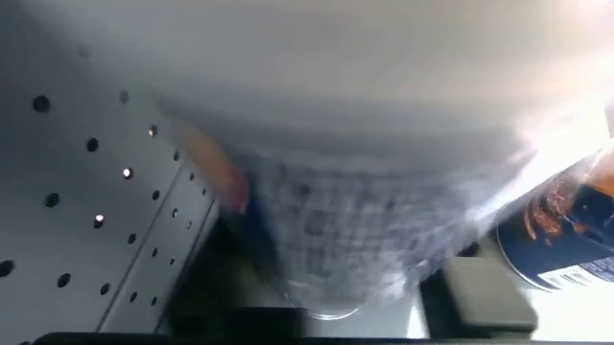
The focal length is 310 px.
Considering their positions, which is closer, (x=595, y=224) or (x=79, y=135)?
(x=79, y=135)

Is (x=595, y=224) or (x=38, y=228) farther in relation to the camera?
(x=595, y=224)

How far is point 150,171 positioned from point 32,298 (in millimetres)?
68

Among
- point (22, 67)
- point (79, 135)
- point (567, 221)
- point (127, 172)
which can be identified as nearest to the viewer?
point (22, 67)

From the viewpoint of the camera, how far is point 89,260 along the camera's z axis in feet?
0.432

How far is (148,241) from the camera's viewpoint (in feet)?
0.550

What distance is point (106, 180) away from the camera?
13.1cm

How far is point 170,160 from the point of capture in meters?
0.171

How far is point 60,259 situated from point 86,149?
4.3cm

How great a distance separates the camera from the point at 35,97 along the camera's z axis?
0.097 meters

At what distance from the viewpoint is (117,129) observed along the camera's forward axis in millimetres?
131

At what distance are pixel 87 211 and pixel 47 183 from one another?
0.88 inches

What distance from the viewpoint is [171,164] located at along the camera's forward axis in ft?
0.565

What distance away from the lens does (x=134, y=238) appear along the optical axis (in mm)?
158

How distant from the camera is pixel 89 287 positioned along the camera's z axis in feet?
0.443

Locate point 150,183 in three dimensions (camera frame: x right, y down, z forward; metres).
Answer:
(-0.079, 0.003, 0.159)

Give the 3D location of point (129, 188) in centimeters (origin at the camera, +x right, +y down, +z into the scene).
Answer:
(-8.2, 0.5, 14.5)

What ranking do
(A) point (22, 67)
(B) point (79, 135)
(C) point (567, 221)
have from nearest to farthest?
(A) point (22, 67) < (B) point (79, 135) < (C) point (567, 221)

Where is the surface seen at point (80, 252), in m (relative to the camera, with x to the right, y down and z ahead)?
(-0.092, 0.031, 0.126)

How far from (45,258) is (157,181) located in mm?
61

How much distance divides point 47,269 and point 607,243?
0.256 m

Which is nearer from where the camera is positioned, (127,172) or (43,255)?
(43,255)
